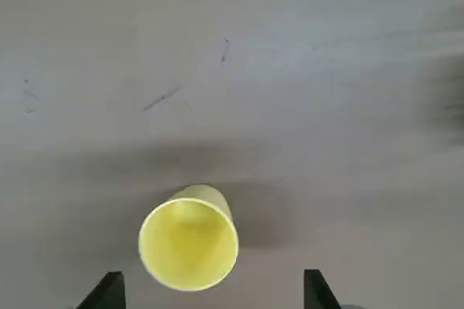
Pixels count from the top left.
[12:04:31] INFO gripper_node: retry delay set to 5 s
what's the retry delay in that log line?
5 s
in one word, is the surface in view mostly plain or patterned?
plain
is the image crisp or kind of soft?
kind of soft and blurry
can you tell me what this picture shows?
a yellow cup on a plain greyish surface with a few dark marks, with the dark tips of a gripper at the bottom edge.
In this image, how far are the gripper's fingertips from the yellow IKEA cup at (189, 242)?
approximately 5.5 inches
